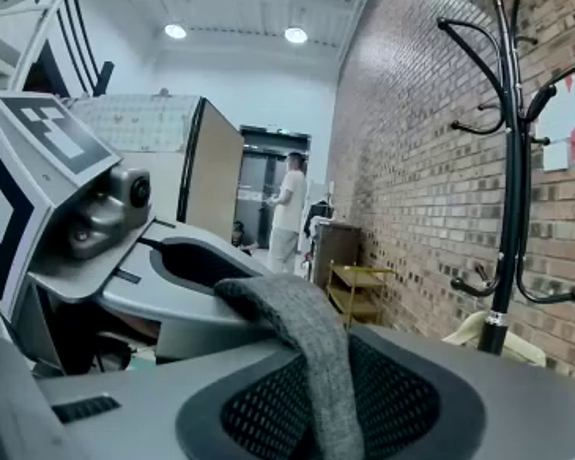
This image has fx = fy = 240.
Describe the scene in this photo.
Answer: A gripper holds a strip of grey fabric close to the camera, in an indoor room with a brick wall on the right. A black coat rack stands near the wall, and a gold-coloured cart with shelves is further back. A person in light clothing stands in the background near a dark doorway, beneath two bright ceiling lights.
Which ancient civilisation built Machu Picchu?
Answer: The Inca
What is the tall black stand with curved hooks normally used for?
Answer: Hanging coats and hats
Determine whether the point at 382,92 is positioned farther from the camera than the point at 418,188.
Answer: yes
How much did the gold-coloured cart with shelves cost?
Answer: The photo doesn't show its price, so I can't tell.
